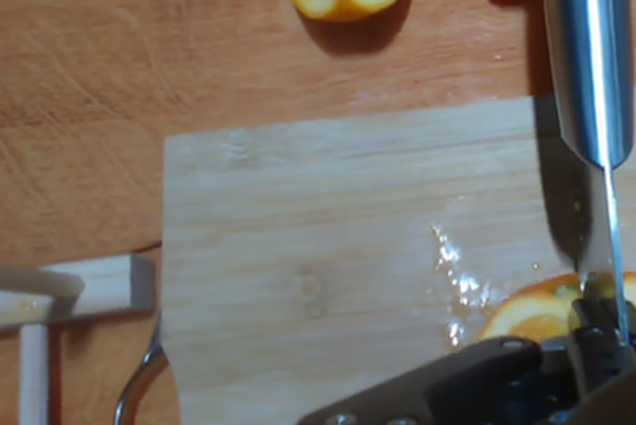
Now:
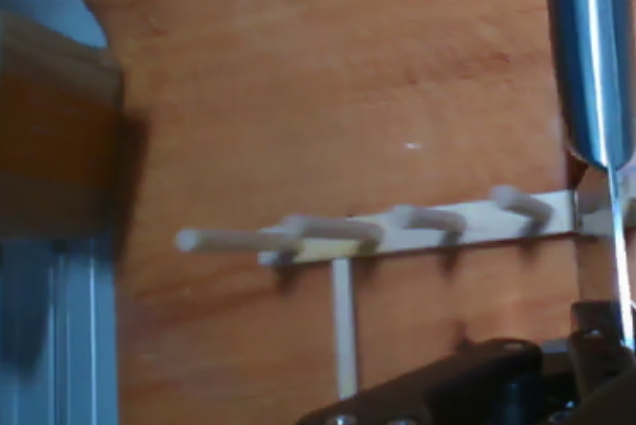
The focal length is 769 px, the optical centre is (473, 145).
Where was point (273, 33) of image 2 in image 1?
out of view
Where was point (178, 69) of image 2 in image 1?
out of view
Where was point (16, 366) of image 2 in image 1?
out of view
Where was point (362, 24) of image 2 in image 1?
out of view
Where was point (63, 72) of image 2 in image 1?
out of view
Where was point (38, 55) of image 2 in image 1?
out of view
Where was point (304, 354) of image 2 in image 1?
out of view
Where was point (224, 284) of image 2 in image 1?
out of view
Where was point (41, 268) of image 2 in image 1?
out of view
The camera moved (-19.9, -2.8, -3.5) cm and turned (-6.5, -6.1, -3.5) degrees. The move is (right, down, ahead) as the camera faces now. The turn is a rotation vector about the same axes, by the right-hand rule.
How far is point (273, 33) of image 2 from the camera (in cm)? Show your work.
In image 1: out of view, so can't triangulate
Estimated depth ≈ 38.8 cm
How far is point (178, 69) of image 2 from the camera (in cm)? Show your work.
In image 1: out of view, so can't triangulate
Estimated depth ≈ 39.1 cm
